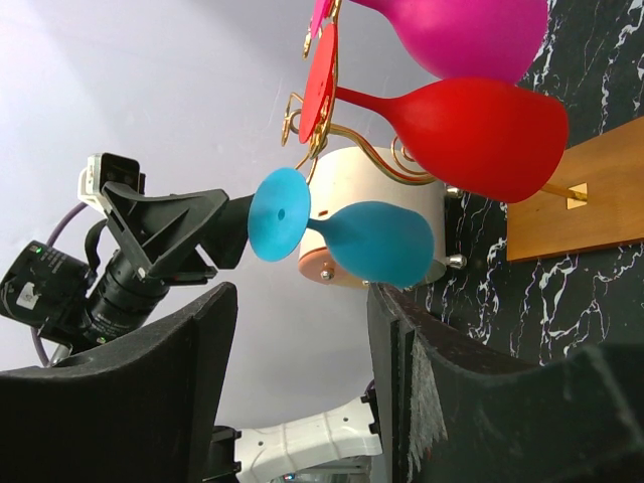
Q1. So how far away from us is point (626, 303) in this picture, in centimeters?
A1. 38.0 cm

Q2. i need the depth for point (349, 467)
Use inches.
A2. 29.3 in

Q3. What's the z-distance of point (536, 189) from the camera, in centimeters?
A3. 27.7 cm

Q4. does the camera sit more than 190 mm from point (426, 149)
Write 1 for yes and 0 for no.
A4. 1

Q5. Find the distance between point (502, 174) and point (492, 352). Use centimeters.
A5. 21.9 cm

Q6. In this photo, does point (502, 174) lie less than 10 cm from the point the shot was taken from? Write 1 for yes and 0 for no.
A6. 0

